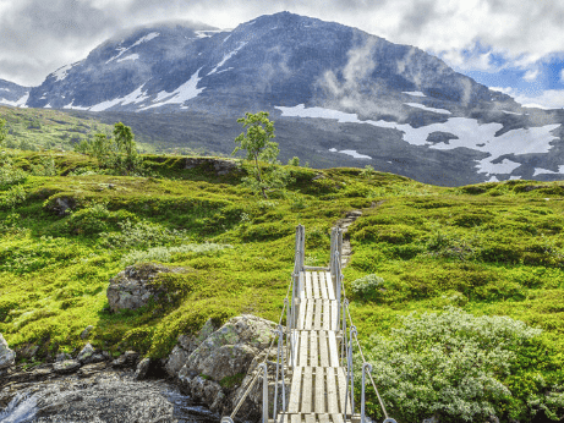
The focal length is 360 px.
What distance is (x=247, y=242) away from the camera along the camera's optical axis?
35.7 metres

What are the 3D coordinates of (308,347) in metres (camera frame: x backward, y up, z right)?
(-13.45, -5.06, 0.98)

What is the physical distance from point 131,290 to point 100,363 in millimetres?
4994

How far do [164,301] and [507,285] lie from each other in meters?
21.1

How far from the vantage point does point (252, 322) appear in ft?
58.7

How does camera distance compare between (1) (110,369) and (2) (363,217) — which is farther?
(2) (363,217)

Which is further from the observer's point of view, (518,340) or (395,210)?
(395,210)

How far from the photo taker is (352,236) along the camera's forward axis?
112 ft

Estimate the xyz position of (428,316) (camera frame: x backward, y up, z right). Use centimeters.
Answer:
(-1825, -523, 731)

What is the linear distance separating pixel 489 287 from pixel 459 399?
1093 centimetres

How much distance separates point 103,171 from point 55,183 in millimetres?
27787

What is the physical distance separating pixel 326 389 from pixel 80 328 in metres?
15.8

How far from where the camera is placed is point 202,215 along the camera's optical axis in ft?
144

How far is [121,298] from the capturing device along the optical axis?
22.4 m

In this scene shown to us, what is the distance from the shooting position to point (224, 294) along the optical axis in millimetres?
22901

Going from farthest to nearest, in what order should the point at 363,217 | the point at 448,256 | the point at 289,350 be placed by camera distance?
the point at 363,217 → the point at 448,256 → the point at 289,350

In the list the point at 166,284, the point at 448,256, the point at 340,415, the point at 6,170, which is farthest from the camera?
the point at 6,170

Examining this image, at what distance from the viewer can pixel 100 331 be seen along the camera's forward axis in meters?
20.4

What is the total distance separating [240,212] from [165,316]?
24.2 m

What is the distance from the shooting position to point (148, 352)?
61.6 feet

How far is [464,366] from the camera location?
47.5ft

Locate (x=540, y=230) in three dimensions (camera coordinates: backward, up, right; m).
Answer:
(-31.89, -1.66, 22.27)

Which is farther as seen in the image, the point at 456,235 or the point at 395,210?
the point at 395,210
